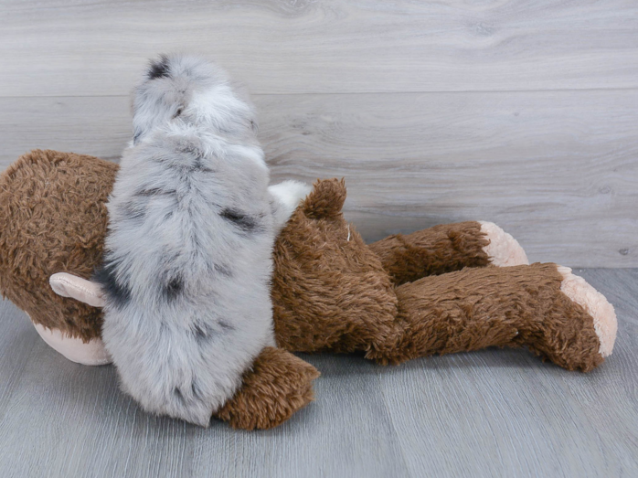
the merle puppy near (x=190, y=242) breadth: 112 mm
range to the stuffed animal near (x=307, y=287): 630 mm
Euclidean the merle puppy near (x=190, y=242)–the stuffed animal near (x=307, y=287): 120 mm
